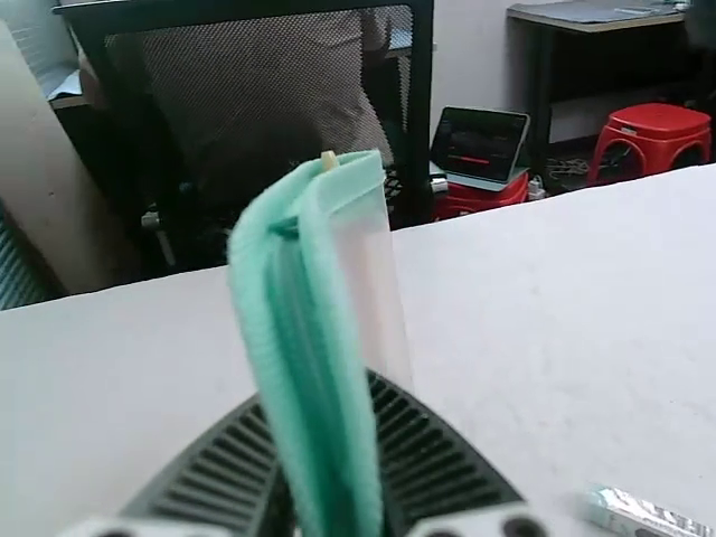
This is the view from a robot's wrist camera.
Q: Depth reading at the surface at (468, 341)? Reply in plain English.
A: The surface at (468, 341) sits about 38.3 cm away.
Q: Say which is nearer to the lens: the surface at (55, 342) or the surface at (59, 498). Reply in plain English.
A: The surface at (59, 498), it seems.
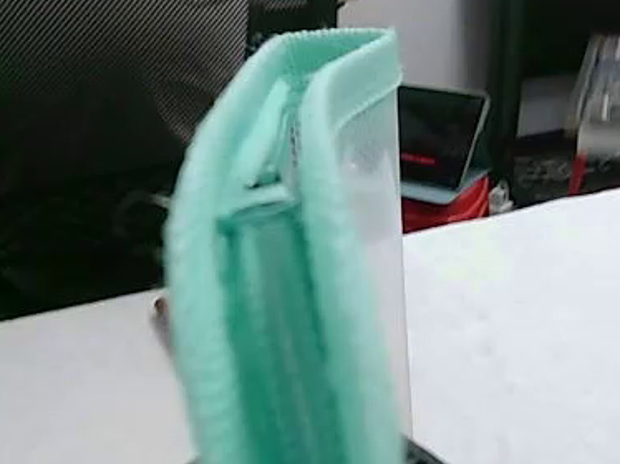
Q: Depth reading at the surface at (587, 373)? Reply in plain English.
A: The surface at (587, 373) sits about 41.1 cm away.
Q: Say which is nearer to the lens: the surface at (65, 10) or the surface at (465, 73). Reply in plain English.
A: The surface at (65, 10), it seems.
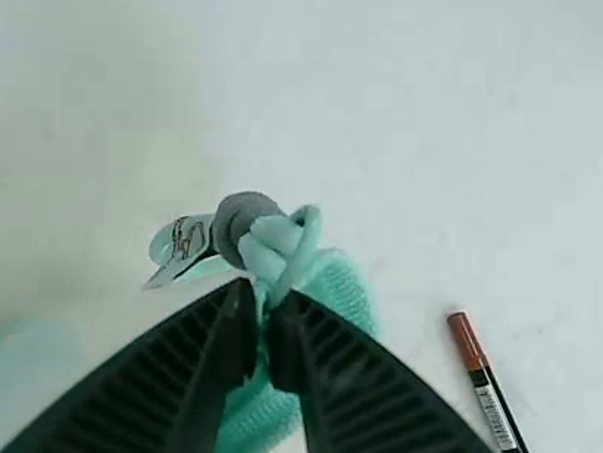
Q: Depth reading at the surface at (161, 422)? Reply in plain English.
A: The surface at (161, 422) sits about 9.6 cm away.
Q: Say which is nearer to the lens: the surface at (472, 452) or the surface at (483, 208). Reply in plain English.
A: The surface at (472, 452), it seems.
